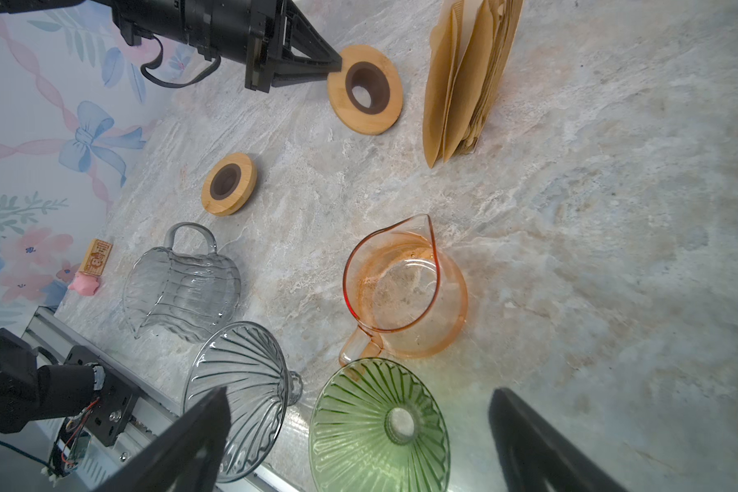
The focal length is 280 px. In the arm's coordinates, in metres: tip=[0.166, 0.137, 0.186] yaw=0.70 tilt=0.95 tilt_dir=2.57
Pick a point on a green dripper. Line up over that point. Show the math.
Green dripper: at (380, 429)
Where the gripper would land: (418, 389)
Error right in the image ≈ -0.046 m
Error up in the image ≈ -0.030 m
Image right, in the arm's axes = (cos(yaw), sin(yaw)) = (cos(0.70), sin(0.70)) = (0.765, 0.644)
Image up, in the arm's axes = (-sin(yaw), cos(yaw)) = (-0.644, 0.765)
Move = error right × image right + error up × image up = -0.046 × (0.765, 0.644) + (-0.030) × (-0.644, 0.765) = (-0.016, -0.053) m
New position = tip + move = (0.166, 0.137) + (-0.016, -0.053) = (0.150, 0.084) m
Distance to move = √((-0.016)² + (-0.053)²) = 0.055 m
Lined up before the move (within 0.02 m)? 0.055 ≥ 0.02, so no
